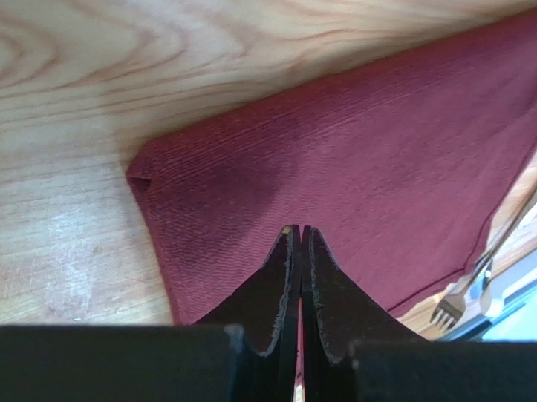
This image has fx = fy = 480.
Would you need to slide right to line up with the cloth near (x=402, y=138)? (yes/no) yes
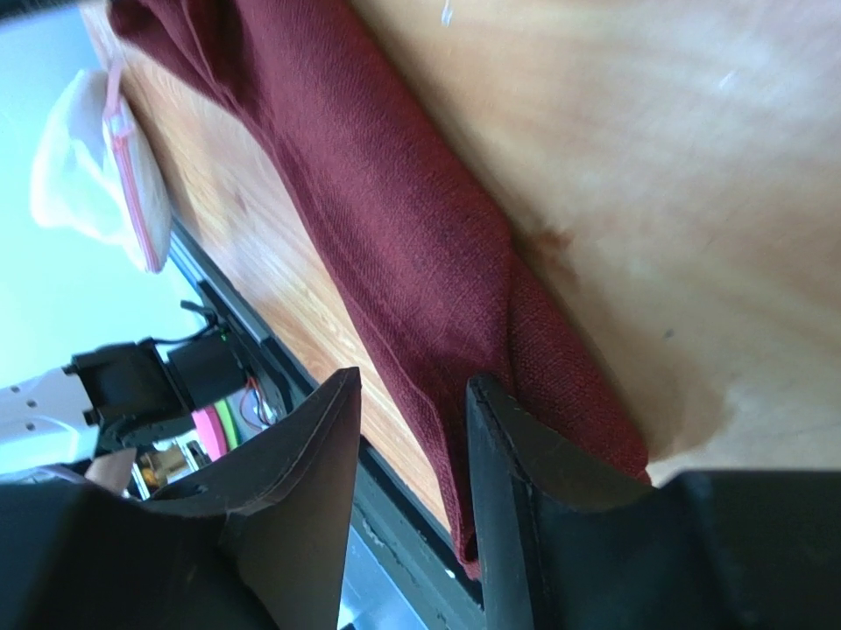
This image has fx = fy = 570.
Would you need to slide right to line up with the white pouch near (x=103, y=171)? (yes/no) no
